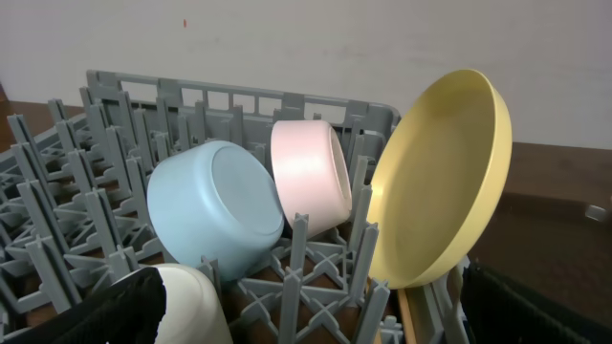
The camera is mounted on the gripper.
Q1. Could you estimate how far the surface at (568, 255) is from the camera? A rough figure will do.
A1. about 357 mm

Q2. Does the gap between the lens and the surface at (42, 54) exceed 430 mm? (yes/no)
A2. yes

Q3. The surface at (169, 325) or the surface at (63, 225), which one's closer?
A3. the surface at (169, 325)

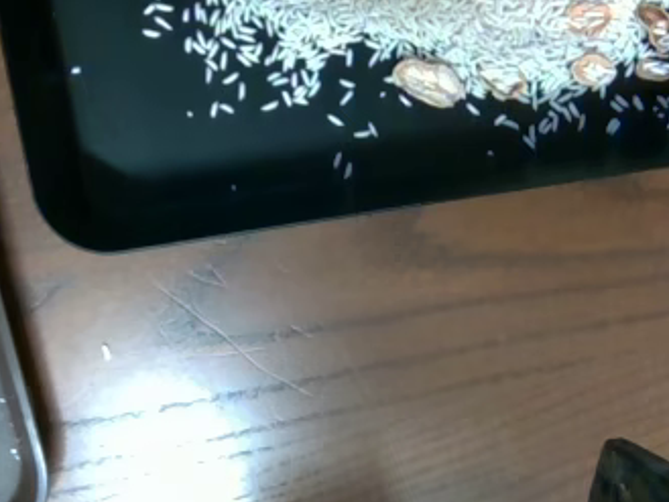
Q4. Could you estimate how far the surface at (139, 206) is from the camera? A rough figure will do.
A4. about 258 mm

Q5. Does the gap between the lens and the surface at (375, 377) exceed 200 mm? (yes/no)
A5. yes

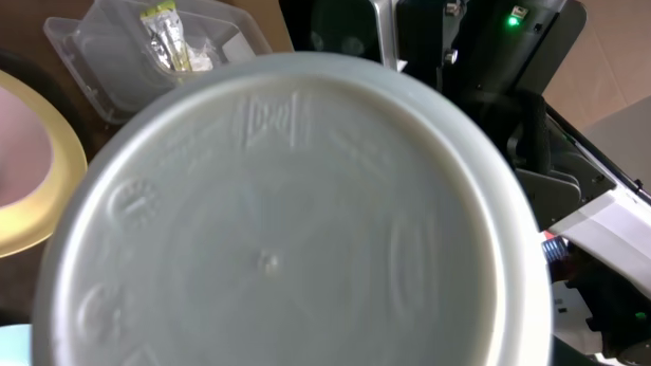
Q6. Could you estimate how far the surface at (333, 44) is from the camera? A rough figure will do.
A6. about 124 mm

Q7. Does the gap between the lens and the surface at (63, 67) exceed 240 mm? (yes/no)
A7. yes

